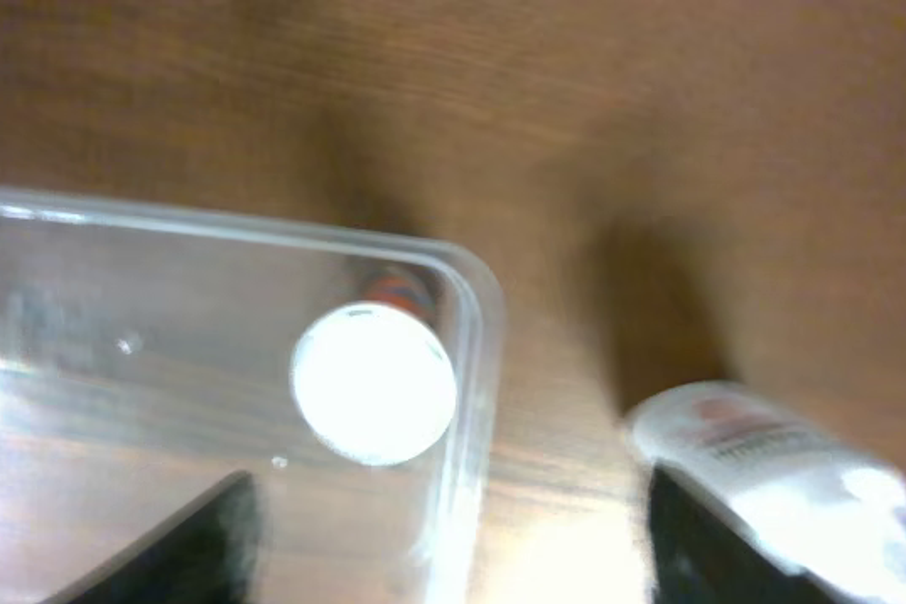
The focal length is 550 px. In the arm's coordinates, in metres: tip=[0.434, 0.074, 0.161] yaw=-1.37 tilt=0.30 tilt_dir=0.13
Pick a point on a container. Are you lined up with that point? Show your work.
Container: pixel (103, 318)
Going straight down, the gripper lands at: (427, 435)
Error right in the image ≈ -0.154 m
Error up in the image ≈ 0.005 m
Image right, in the arm's axes = (cos(yaw), sin(yaw)) = (cos(-1.37), sin(-1.37)) = (0.199, -0.980)
Image up, in the arm's axes = (-sin(yaw), cos(yaw)) = (0.980, 0.199)
Move = error right * image right + error up * image up = -0.154 * (0.199, -0.980) + 0.005 * (0.980, 0.199) = (-0.026, 0.152) m
New position = tip + move = (0.434, 0.074) + (-0.026, 0.152) = (0.408, 0.226) m
Distance to move = sqrt((-0.026)^2 + 0.152^2) = 0.154 m
Lined up (within 0.02 m)? 0.154 >= 0.02, so no
